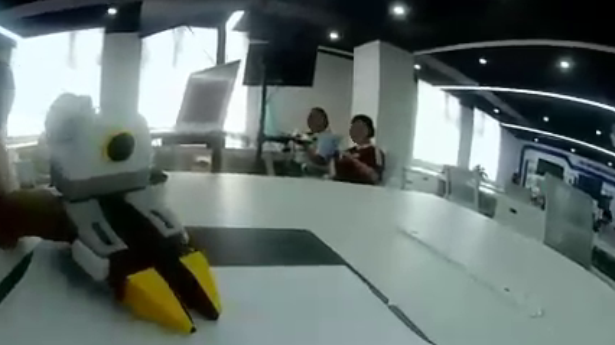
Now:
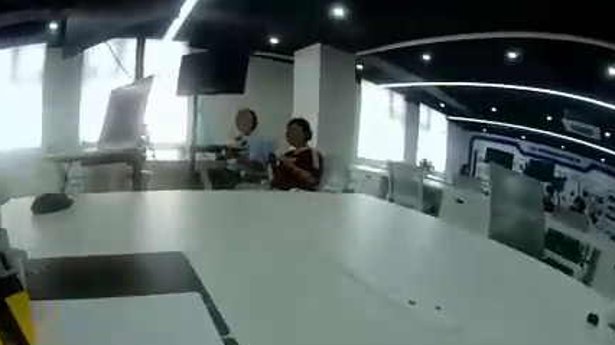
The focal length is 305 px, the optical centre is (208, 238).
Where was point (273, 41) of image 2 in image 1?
[333, 35]
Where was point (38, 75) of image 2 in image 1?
[96, 60]
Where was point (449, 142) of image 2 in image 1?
[502, 149]
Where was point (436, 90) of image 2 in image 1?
[491, 95]
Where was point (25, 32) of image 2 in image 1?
[82, 17]
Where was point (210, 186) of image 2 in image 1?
[277, 175]
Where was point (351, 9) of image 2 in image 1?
[411, 7]
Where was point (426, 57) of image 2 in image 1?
[483, 60]
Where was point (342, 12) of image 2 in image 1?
[402, 10]
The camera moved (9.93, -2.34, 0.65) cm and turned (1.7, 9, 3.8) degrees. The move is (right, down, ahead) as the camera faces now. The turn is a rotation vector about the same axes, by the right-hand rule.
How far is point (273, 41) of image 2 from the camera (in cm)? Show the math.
In image 1: (333, 35)
Lens distortion: too large to triangulate
Depth: about 387.0 cm
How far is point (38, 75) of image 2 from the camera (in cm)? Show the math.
In image 1: (96, 60)
Lens distortion: too large to triangulate
Depth: about 348.6 cm
